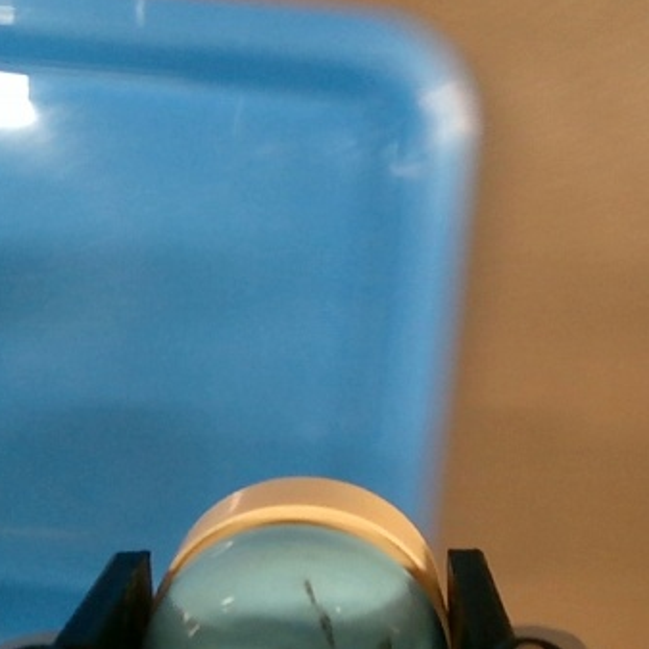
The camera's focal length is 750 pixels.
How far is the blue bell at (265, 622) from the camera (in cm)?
13.6
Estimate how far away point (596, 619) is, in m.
0.29
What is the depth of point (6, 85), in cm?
25.2
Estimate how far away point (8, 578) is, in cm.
28.4
